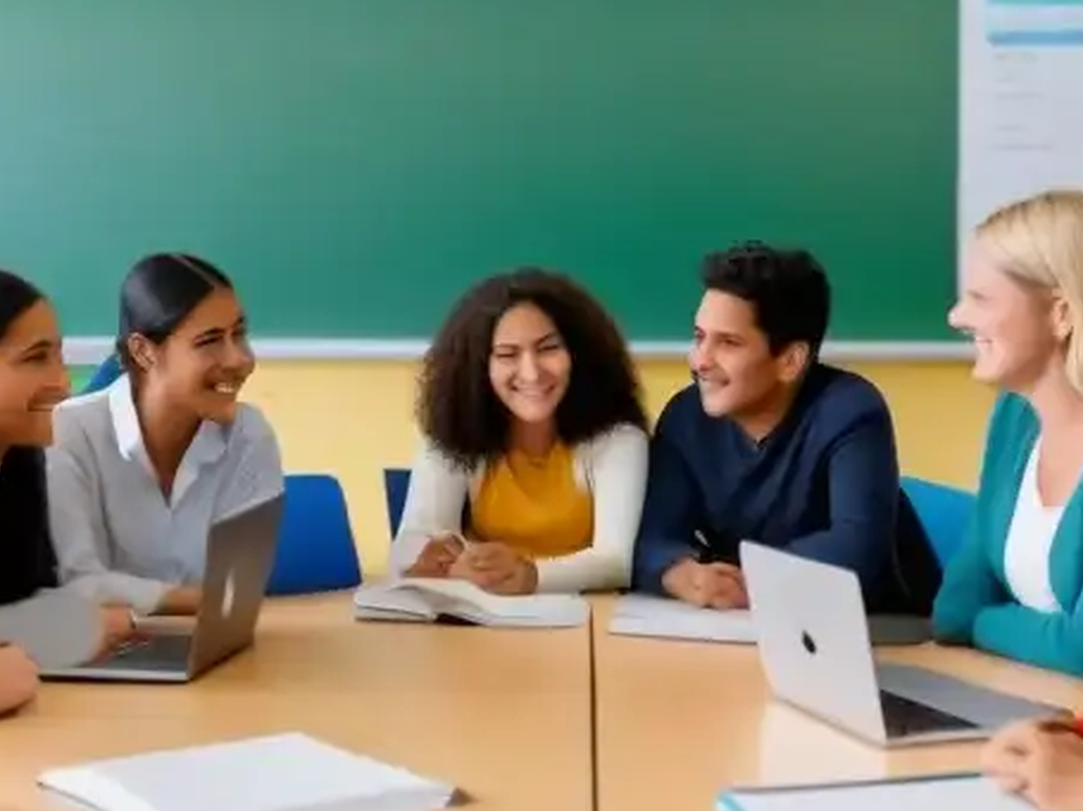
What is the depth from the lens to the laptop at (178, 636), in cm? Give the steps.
Opposite edges: (64, 681), (280, 497)
Real size parallel to the image plane ≈ 35.3 cm
Size in the image = sqrt((280 - 64)^2 + (681 - 497)^2) = 284 px
Focal length ≈ 1930 px
Depth = focal length * real size / size in the image = 1930 * 35.3 / 284 = 239.9 cm
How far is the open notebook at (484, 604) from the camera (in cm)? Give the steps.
Opposite edges: (354, 596), (589, 611)
Real size parallel to the image plane ≈ 34.0 cm
Size in the image = sqrt((589 - 354)^2 + (611 - 596)^2) = 235 px
Depth = focal length * real size / size in the image = 1930 * 34.0 / 235 = 279.2 cm
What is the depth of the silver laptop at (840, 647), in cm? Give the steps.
Opposite edges: (742, 548), (1007, 727)
Real size parallel to the image plane ≈ 34.4 cm
Size in the image = sqrt((1007 - 742)^2 + (727 - 548)^2) = 320 px
Depth = focal length * real size / size in the image = 1930 * 34.4 / 320 = 207.5 cm
